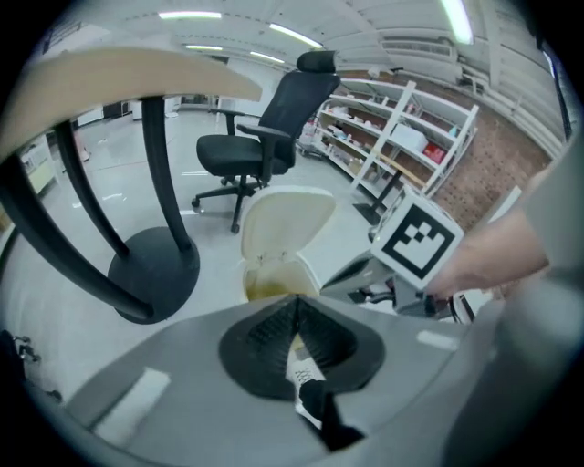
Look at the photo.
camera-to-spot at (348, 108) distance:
230 centimeters
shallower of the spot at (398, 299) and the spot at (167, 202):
the spot at (398, 299)
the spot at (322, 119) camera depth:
291 centimeters
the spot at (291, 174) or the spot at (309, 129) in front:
the spot at (291, 174)
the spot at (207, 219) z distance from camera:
78 centimeters
